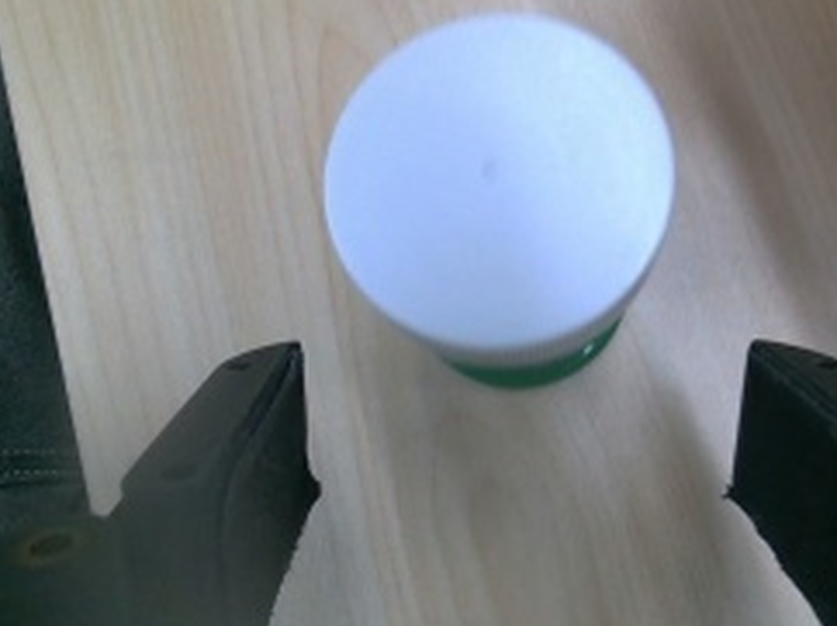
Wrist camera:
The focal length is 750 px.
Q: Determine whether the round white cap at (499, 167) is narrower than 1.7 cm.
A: No
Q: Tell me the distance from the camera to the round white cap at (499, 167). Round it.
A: 8 cm
